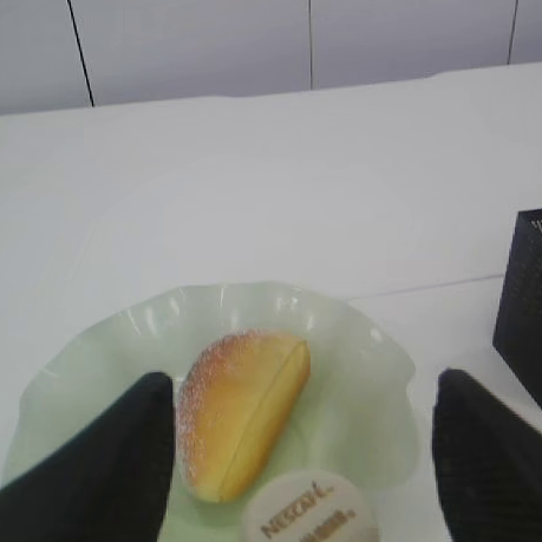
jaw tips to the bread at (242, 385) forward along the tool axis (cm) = 16.7
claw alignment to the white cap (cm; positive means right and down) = (0.2, 2.7)
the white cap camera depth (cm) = 12.9
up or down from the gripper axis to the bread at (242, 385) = down
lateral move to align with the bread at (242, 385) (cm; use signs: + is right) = -3.0
